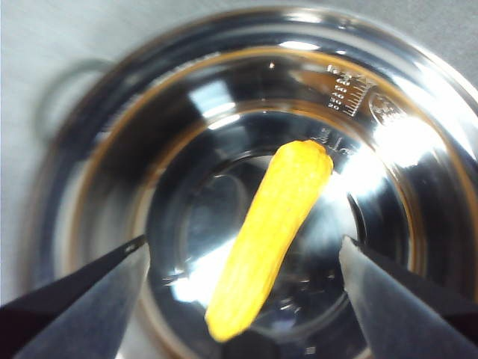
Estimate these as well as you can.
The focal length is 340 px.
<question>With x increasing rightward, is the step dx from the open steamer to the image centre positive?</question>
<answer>yes</answer>
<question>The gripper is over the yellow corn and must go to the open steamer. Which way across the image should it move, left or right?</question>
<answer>left</answer>
